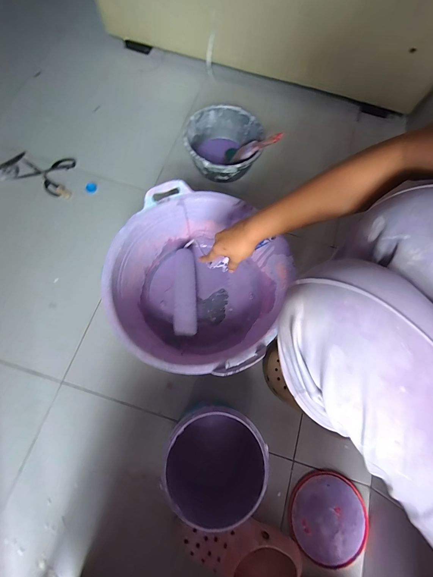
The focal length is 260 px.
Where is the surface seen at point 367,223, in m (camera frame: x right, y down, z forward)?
(0.177, -0.076, 0.298)

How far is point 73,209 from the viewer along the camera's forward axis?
781mm

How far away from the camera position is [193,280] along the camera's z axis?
655mm

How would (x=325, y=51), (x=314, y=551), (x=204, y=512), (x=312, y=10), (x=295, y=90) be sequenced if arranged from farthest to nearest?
(x=295, y=90)
(x=325, y=51)
(x=312, y=10)
(x=314, y=551)
(x=204, y=512)

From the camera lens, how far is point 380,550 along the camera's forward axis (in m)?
0.571

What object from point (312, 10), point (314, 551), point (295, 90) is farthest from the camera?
point (295, 90)

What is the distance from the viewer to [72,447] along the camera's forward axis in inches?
23.44

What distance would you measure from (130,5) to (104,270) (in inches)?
37.99

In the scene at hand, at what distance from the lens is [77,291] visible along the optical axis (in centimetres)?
70.9

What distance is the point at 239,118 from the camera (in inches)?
32.45

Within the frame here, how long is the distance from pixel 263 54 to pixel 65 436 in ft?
4.521

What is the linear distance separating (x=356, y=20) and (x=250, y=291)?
88.5cm

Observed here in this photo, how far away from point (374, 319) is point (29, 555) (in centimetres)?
80.5

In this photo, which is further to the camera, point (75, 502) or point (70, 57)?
point (70, 57)

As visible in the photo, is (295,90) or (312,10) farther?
(295,90)

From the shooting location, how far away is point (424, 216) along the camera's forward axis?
24.0 centimetres

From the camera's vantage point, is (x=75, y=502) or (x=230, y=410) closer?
(x=230, y=410)

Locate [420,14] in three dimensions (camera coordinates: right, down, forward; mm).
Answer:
(571, -767, 714)

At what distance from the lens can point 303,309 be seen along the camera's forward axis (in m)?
0.241

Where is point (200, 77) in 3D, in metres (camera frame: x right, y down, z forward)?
(-0.066, -0.847, 1.025)

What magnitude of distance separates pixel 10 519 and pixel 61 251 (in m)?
0.634

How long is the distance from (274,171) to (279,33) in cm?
43.5

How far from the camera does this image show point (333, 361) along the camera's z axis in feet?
0.747
